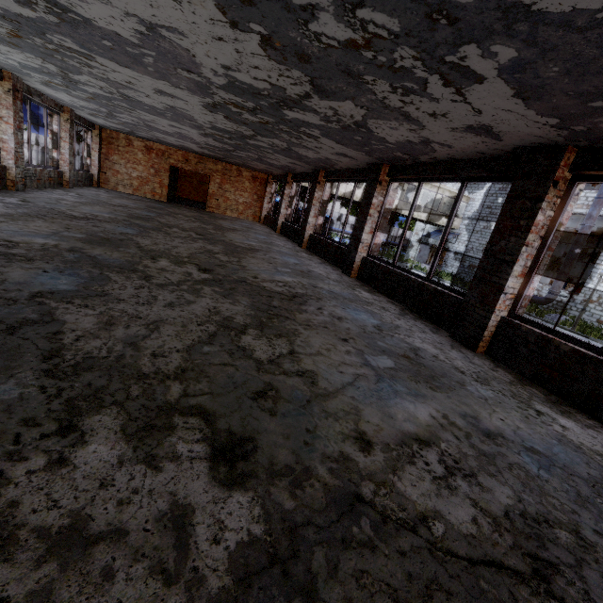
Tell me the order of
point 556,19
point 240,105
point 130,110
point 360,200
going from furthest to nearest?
point 360,200, point 130,110, point 240,105, point 556,19

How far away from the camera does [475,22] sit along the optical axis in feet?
7.66

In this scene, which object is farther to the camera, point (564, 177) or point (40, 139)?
point (40, 139)

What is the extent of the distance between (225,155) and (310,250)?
7.57 m

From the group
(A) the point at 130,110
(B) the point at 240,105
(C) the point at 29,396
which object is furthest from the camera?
(A) the point at 130,110

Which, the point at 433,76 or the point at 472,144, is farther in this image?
the point at 472,144

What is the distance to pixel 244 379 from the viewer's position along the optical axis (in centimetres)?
271

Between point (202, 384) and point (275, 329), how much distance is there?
1.57m

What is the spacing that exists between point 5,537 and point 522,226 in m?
5.99

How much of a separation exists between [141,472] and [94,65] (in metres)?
7.62

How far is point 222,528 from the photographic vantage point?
1.47 m

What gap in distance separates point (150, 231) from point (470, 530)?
29.5ft

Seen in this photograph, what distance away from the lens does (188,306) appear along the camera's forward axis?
398 centimetres

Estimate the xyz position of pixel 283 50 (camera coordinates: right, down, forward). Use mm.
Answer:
(-213, -2908, 3492)

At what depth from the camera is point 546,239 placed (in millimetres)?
4492

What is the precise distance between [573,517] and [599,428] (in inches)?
82.3

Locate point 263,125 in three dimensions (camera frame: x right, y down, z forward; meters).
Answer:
(-0.92, -4.24, 7.28)

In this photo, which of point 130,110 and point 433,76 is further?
point 130,110

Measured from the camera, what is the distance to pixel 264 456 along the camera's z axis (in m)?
1.95

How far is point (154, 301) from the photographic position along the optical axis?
3854 mm

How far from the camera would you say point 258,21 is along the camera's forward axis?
3.04 meters

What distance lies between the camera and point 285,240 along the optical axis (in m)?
14.1

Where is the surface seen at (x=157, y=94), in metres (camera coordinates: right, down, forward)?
(-3.27, -4.70, 6.86)
